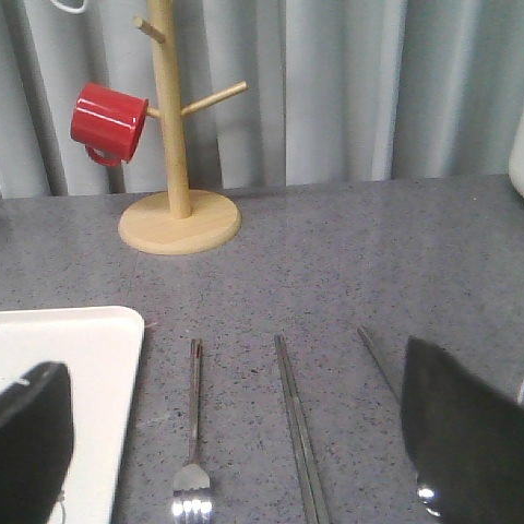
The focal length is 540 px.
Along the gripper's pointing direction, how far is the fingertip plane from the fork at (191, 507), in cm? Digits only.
16.6
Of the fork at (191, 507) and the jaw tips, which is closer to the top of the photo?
the jaw tips
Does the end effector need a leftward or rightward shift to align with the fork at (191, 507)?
left
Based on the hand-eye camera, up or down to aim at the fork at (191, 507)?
down
